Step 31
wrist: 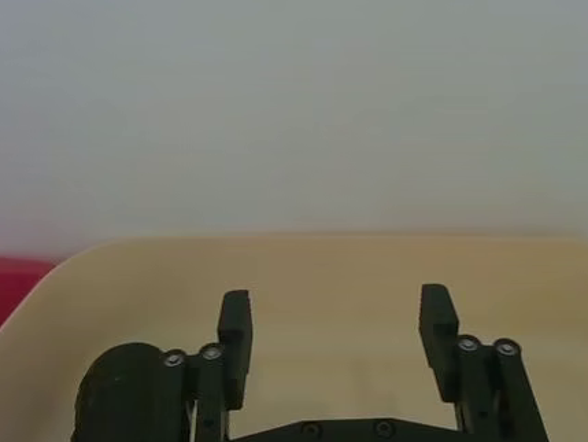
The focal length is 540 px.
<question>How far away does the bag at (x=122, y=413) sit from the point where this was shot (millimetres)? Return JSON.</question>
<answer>{"estimate_mm": 282}</answer>
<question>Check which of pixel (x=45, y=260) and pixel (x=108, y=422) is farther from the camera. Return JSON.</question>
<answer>{"estimate": "pixel (x=45, y=260)"}</answer>
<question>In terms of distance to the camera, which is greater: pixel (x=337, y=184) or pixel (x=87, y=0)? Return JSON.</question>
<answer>{"estimate": "pixel (x=337, y=184)"}</answer>
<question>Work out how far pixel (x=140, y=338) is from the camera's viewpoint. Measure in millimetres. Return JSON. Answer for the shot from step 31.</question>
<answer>{"estimate_mm": 376}</answer>
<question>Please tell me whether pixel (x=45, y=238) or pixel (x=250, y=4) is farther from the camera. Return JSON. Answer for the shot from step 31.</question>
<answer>{"estimate": "pixel (x=45, y=238)"}</answer>
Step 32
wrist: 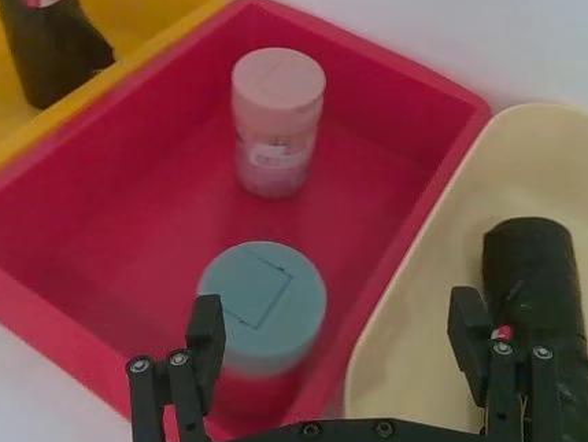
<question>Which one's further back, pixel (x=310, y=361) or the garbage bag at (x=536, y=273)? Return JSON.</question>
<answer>{"estimate": "garbage bag at (x=536, y=273)"}</answer>
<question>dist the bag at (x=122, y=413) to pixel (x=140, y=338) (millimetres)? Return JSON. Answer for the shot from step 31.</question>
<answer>{"estimate_mm": 97}</answer>
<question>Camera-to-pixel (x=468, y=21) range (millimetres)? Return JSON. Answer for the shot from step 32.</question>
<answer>{"estimate_mm": 308}</answer>
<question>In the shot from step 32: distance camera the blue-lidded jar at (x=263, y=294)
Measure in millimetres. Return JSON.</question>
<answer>{"estimate_mm": 210}</answer>
